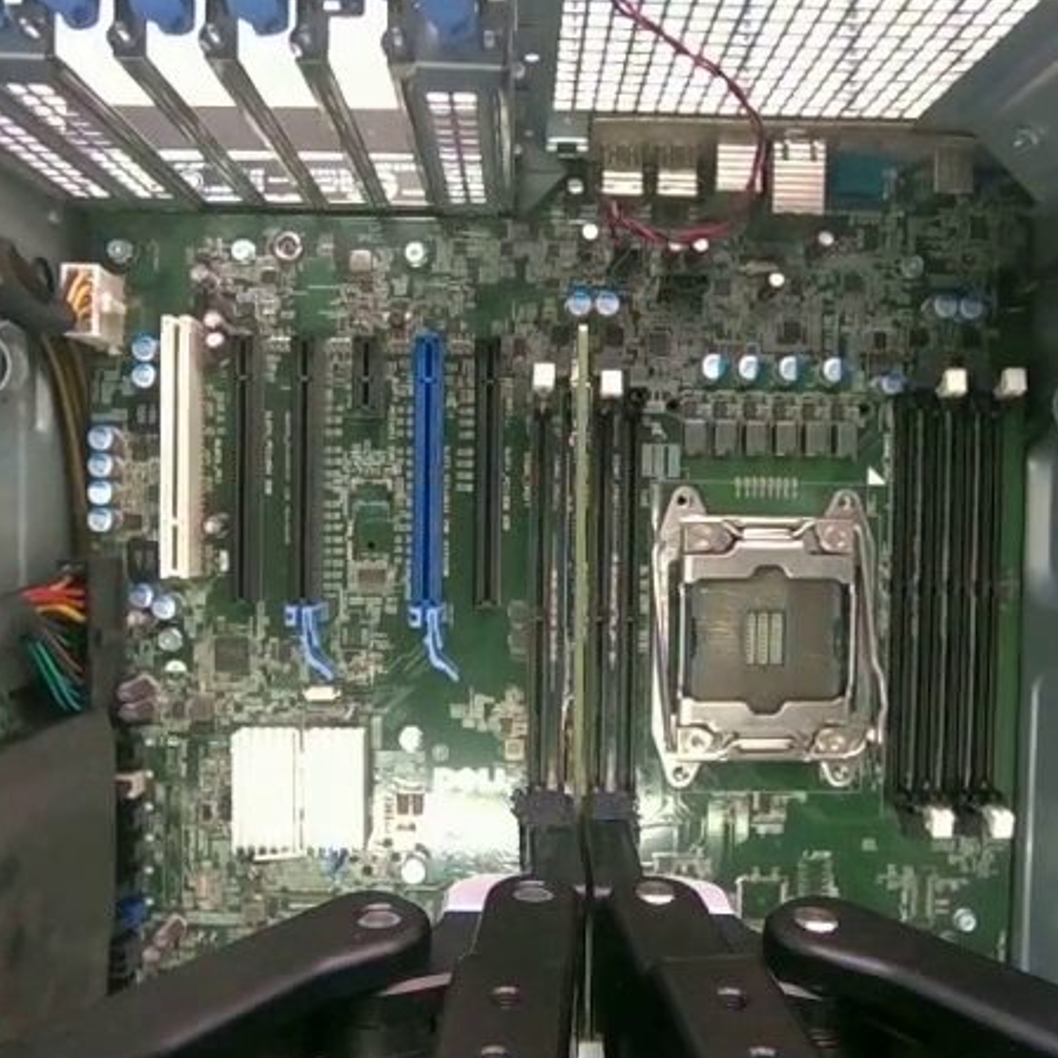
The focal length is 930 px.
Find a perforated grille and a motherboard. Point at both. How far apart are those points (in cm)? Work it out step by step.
Perforated grille: pixel (825, 36), depth ≈ 23.3 cm
Motherboard: pixel (487, 508), depth ≈ 31.9 cm
Difference in the image plane ≈ 14.8 cm
Depth difference = 31.9 - 23.3 = 8.6 cm
Straight-line distance = √(difference in the image plane² + depth difference²) = √(14.8² + 8.6²) = 17.1 cm
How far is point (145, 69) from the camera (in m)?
0.214
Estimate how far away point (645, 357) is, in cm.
32.1
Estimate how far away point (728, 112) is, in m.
0.281
